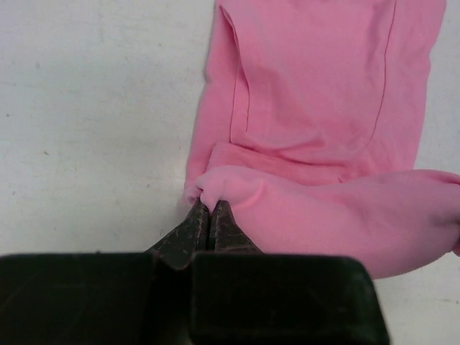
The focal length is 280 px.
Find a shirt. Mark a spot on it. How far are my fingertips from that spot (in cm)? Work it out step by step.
Where the fingertips would meet: at (214, 207), depth ≈ 14.9 cm
Shirt: at (316, 108), depth ≈ 27.6 cm
Ahead = object depth - fingertip depth = 27.6 - 14.9 = 12.7 cm
Right of the fingertips ≈ 9.6 cm
Down from the fingertips ≈ -8.2 cm
Distance = sqrt(ahead^2 + right^2 + down^2) = sqrt(12.7^2 + 9.6^2 + (-8.2)^2) = 17.9 cm
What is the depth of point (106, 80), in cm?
26.4
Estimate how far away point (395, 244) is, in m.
0.170
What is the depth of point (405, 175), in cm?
18.4
